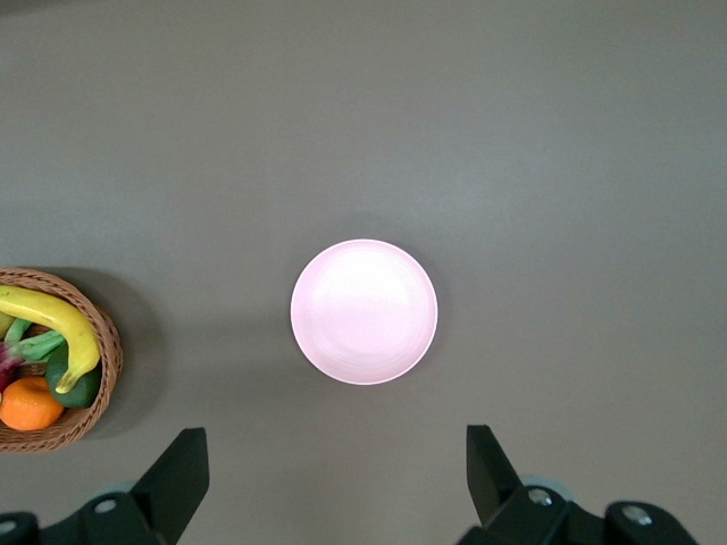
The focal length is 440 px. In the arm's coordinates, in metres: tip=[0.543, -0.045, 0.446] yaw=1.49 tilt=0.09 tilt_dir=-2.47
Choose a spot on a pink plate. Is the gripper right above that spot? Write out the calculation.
Pink plate: pixel (365, 300)
Spot straight below the gripper: (374, 300)
Offset right in the picture ≈ -0.013 m
Offset up in the picture ≈ 0.000 m
Picture right, in the arm's axes = (cos(yaw), sin(yaw)) = (cos(1.49), sin(1.49)) = (0.081, 0.997)
Picture up, in the arm's axes = (-sin(yaw), cos(yaw)) = (-0.997, 0.081)
Move = offset right · picture right + offset up · picture up = -0.013 · (0.081, 0.997) + 0.000 · (-0.997, 0.081) = (-0.001, -0.013) m
Target = tip + move = (0.543, -0.045) + (-0.001, -0.013) = (0.542, -0.058) m
Distance to move = √((-0.001)² + (-0.013)²) = 0.013 m
Lined up (within 0.02 m)? 0.013 < 0.02, so yes
